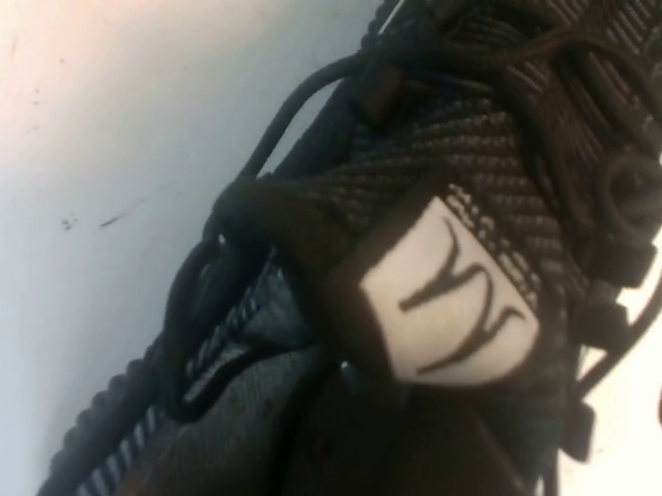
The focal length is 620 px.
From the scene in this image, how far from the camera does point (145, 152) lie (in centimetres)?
18.1

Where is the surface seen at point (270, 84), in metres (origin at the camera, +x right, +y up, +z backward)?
(-0.016, 0.052, -0.188)

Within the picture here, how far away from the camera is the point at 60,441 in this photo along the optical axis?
176 millimetres

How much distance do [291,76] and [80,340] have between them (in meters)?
0.099

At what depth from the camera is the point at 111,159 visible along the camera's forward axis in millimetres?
180

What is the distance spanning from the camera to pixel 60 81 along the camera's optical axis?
17.9 centimetres

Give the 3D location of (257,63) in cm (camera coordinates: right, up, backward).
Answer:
(-2.0, 5.8, -18.7)

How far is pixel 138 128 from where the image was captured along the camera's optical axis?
0.181 meters

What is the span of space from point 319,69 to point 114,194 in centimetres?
7.1

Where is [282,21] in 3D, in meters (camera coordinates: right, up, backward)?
(-0.012, 0.071, -0.189)

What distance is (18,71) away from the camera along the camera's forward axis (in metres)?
0.177

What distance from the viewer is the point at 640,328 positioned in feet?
0.668

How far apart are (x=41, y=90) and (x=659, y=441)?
0.220m

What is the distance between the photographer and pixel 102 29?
18.1 cm

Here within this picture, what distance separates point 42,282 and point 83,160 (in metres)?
0.036

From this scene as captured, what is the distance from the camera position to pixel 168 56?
0.602 feet

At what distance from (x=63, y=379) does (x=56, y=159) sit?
62 mm

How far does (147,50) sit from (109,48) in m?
0.011
